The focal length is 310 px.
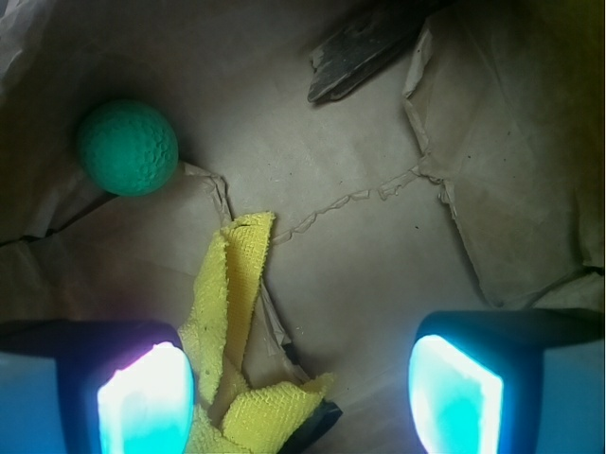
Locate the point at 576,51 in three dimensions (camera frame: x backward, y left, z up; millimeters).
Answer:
(-111, -119, 74)

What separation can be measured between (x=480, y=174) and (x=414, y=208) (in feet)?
0.118

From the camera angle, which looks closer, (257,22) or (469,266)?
(257,22)

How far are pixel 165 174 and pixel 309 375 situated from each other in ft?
0.405

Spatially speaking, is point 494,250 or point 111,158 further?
point 494,250

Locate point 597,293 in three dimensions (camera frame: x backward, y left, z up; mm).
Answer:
(-133, -148, -30)

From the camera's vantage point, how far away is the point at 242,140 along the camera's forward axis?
0.508 feet

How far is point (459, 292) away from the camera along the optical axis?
0.156 metres

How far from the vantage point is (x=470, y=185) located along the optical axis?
150 millimetres

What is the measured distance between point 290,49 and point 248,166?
0.058m

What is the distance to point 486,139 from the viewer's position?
0.481ft

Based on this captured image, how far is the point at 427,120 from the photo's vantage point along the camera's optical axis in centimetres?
14.6

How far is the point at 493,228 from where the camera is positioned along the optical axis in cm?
15.1

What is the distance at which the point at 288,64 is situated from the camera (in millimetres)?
145

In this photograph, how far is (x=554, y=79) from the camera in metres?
0.126

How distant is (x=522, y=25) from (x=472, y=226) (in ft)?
0.307

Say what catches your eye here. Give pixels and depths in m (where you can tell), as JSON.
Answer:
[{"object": "yellow cloth", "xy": [232, 323]}, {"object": "green ball", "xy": [128, 148], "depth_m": 0.115}]
